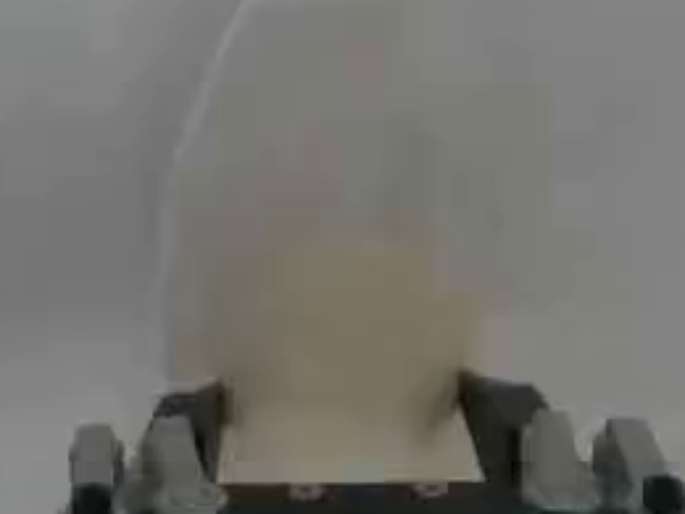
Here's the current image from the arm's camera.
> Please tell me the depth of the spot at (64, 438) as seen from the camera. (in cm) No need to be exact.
25 cm
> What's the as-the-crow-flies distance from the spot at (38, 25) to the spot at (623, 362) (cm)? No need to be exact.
21 cm
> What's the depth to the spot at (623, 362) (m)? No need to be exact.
0.28 m
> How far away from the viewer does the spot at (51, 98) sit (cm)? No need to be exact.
24 cm
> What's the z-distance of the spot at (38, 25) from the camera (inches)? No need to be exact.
9 in
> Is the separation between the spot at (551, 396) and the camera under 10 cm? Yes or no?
no
